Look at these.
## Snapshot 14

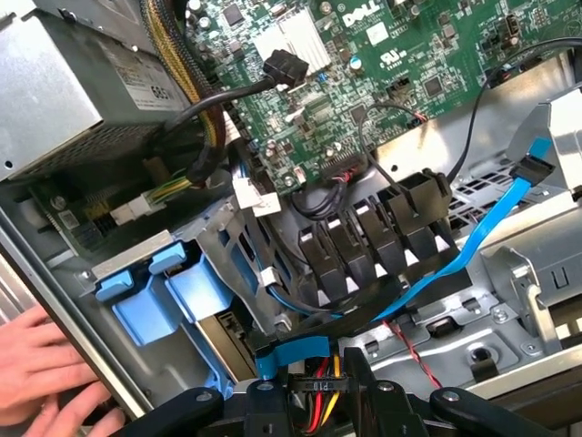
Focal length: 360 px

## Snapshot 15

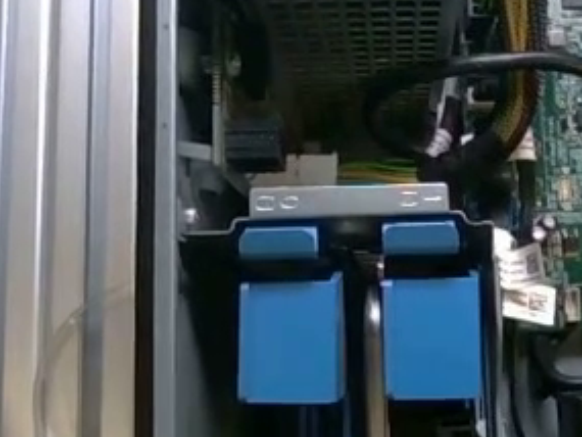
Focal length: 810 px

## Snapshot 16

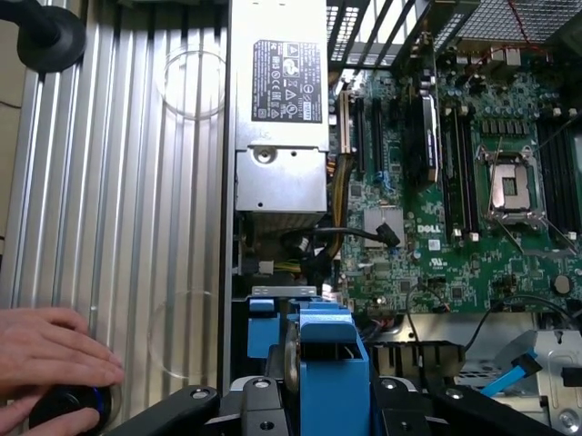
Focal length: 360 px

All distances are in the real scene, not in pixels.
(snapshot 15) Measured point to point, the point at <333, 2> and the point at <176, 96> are 5 centimeters apart.
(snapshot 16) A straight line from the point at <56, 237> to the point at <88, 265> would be 5 centimeters long.
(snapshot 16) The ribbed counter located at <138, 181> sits 41 centimeters from the camera.
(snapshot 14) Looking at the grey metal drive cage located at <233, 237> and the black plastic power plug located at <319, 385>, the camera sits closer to the black plastic power plug.
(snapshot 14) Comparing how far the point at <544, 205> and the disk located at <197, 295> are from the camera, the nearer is the disk located at <197, 295>.
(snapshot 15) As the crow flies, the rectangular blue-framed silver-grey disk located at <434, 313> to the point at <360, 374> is 2 centimeters.
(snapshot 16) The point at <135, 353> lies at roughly 38 centimeters from the camera.
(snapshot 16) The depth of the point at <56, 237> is 40 centimeters.
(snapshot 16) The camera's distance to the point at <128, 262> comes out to 40 centimeters.
